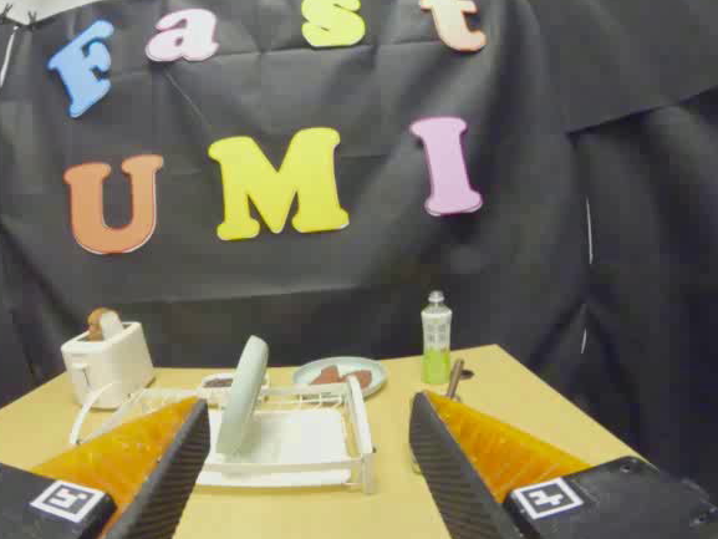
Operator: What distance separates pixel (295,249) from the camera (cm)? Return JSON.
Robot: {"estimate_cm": 100.3}
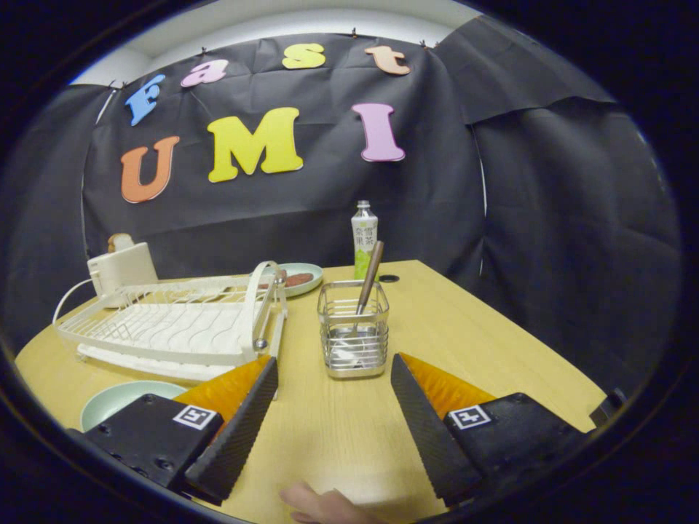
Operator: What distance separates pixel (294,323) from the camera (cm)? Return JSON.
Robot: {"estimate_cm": 37.8}
